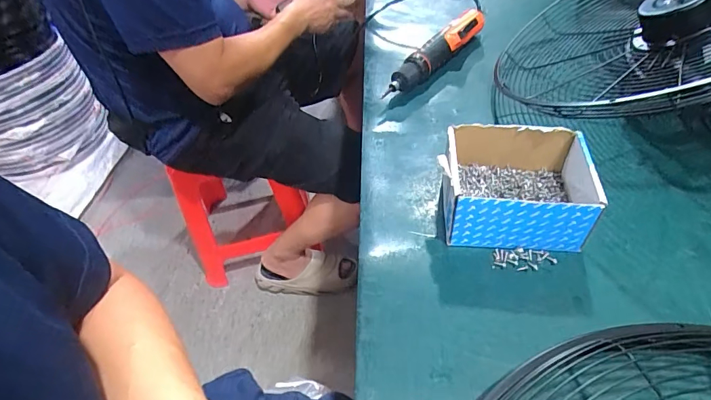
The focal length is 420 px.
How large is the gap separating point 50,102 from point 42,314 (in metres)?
1.422

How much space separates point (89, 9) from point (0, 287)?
0.572m

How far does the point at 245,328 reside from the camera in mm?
1170

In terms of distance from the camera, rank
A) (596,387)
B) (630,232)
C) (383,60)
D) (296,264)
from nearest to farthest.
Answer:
(596,387)
(630,232)
(383,60)
(296,264)

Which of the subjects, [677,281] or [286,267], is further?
[286,267]

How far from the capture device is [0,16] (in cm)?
120.3

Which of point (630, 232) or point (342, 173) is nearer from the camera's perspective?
point (630, 232)

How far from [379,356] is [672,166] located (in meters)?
0.392

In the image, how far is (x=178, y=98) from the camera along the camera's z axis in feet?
2.541

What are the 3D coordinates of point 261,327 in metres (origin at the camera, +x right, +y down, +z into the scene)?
(-0.252, 0.342, 1.163)

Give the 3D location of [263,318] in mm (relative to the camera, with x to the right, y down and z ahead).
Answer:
(-248, 323, 1180)

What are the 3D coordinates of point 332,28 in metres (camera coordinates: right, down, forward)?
(-0.050, -0.382, 0.941)

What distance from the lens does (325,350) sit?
45.38 inches

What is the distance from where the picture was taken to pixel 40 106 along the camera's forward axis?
4.487ft

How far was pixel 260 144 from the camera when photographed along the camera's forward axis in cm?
86.1

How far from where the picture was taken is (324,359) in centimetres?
113.9

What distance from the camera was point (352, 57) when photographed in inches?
41.17

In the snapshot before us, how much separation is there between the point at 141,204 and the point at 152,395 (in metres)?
1.394

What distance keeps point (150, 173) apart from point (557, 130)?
1483mm

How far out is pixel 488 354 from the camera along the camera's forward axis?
0.349 m

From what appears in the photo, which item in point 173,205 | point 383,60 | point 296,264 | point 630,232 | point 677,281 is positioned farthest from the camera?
point 173,205

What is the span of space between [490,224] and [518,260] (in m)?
0.049

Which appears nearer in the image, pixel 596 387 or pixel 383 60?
pixel 596 387
